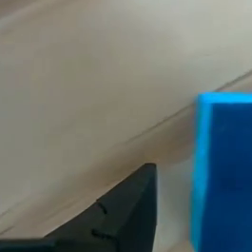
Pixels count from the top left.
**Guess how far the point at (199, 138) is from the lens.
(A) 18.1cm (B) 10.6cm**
B

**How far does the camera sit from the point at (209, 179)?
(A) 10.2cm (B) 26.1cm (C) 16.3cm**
A

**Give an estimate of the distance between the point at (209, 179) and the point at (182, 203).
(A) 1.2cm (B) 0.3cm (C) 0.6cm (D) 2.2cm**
D

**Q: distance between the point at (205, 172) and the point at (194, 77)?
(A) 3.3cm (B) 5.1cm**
A

